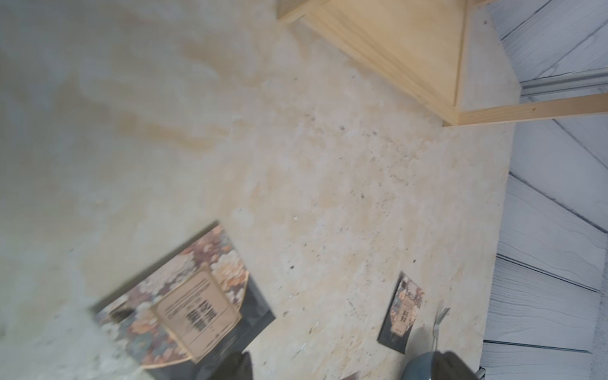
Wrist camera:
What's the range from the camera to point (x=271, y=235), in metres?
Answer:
0.225
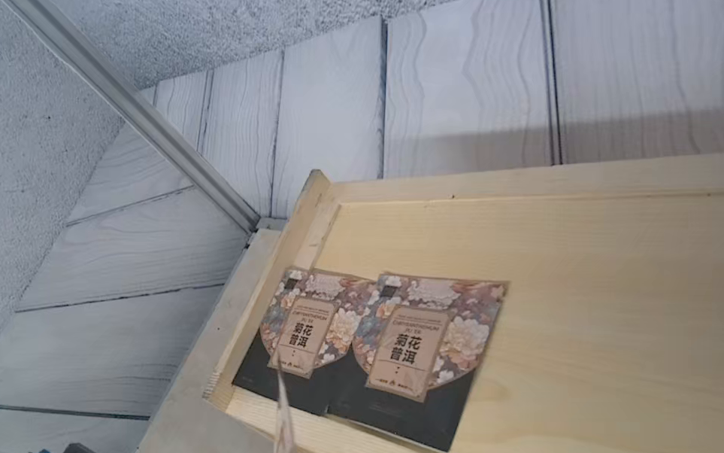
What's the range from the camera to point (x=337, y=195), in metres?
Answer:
0.382
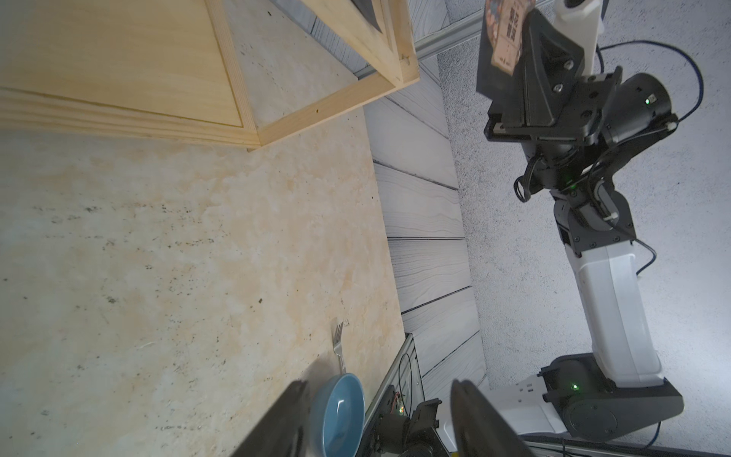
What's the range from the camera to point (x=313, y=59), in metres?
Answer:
0.495
